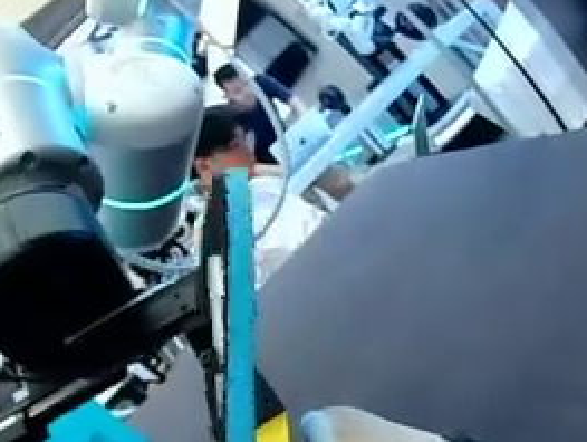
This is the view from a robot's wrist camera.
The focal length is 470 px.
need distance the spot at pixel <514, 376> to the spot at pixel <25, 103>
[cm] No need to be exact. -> 32 cm
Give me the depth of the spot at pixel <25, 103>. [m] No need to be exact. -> 0.24 m
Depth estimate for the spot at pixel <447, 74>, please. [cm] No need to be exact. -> 313 cm
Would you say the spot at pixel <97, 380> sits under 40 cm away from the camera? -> Yes
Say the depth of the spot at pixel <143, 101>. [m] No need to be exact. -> 0.31 m
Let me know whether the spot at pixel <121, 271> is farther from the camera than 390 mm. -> No
